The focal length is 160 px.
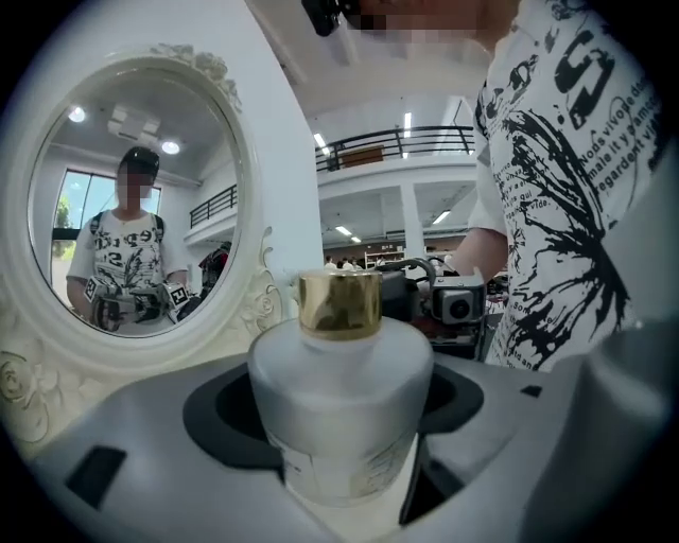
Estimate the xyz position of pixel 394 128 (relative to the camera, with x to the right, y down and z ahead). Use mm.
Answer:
(1103, -2913, 2540)

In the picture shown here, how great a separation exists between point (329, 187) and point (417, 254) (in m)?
2.04

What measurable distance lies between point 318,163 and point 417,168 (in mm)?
2014

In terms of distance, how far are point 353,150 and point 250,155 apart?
335.9 centimetres

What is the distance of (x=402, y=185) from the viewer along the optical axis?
246.9 cm

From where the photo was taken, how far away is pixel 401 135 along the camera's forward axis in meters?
2.56

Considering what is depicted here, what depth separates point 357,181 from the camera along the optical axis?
270.8 cm

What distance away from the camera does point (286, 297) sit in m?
0.51

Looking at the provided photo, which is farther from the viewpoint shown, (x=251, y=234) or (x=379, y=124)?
(x=379, y=124)

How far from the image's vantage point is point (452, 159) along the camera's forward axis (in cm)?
215.4

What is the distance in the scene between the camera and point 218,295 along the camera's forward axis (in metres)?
0.29

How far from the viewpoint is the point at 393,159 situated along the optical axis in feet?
7.92

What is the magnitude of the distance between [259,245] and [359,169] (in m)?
2.90

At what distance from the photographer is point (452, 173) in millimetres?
2238

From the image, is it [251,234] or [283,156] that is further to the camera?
[283,156]

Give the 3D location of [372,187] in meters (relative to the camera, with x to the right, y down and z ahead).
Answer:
(0.586, -1.502, 2.637)
